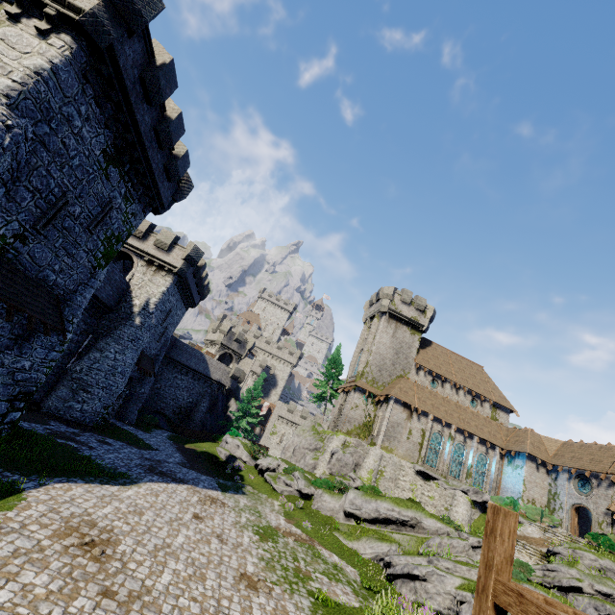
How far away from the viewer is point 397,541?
19.7m

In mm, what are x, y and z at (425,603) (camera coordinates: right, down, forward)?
(5629, 14175, 14703)

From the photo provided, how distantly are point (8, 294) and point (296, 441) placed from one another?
36676 millimetres

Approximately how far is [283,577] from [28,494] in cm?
934

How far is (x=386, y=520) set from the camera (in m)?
20.9

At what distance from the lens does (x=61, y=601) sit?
629 cm

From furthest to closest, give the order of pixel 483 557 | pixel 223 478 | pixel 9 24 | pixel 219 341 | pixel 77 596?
pixel 219 341, pixel 223 478, pixel 9 24, pixel 77 596, pixel 483 557

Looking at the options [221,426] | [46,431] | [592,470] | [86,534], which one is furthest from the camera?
[221,426]

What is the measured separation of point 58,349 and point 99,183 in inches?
340

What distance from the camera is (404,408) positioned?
34.6 meters

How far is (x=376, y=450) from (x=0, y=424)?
29250 millimetres

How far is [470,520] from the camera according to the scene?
26859mm

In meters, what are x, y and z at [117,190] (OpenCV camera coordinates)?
(-9.57, -5.89, 15.51)

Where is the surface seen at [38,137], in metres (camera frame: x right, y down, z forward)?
(-9.17, -5.79, 10.50)

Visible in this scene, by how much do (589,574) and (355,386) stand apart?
2303cm

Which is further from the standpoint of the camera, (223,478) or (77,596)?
(223,478)

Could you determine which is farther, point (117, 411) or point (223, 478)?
point (117, 411)

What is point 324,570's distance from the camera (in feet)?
47.0

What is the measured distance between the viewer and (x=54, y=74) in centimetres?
1005

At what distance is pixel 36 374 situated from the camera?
14.9 m

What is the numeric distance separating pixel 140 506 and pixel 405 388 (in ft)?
98.4

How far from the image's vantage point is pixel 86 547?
328 inches

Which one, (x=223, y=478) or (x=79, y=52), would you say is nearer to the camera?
(x=79, y=52)
